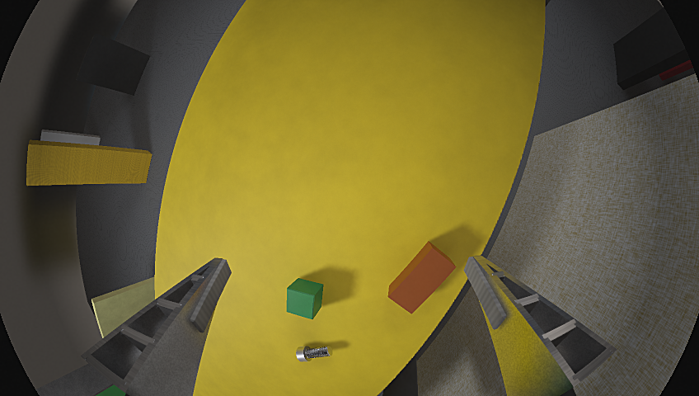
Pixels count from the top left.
(1) Let me know the depth of the block at 420,278.
1. 895 mm
2. 449 mm
3. 1786 mm
4. 225 mm
Solution: 4
(2) between the spot at pixel 222,217 and the spot at pixel 470,185 which is further from camera
1. the spot at pixel 470,185
2. the spot at pixel 222,217
Solution: 2
(3) Range to the bolt at 312,352?
1. 549 mm
2. 271 mm
Solution: 2
(4) How distant is the block at 420,278 from the bolt at 312,352?
1. 68 mm
2. 191 mm
3. 114 mm
Solution: 2
